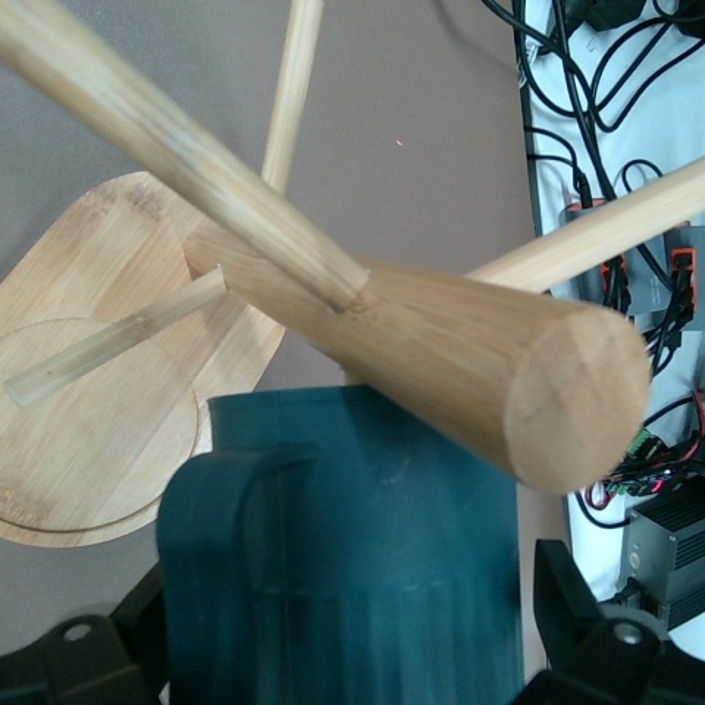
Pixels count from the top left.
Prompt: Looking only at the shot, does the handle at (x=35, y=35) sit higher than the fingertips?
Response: yes

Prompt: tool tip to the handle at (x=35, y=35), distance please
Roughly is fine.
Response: 6 in

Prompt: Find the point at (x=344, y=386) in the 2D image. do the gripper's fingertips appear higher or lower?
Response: lower

